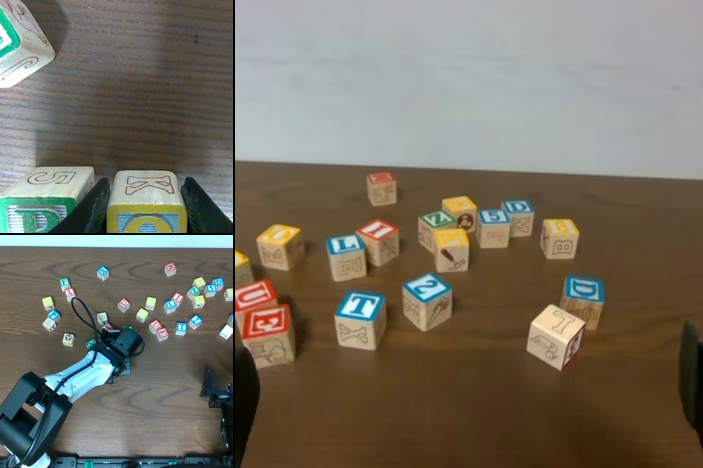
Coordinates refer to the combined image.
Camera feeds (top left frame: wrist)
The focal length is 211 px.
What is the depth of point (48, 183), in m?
0.086
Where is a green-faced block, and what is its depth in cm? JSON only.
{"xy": [45, 199], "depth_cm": 7.6}
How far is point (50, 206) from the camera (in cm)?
7.6
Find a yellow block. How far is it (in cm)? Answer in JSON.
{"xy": [146, 202], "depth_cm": 7.4}
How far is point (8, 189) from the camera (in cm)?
8.1
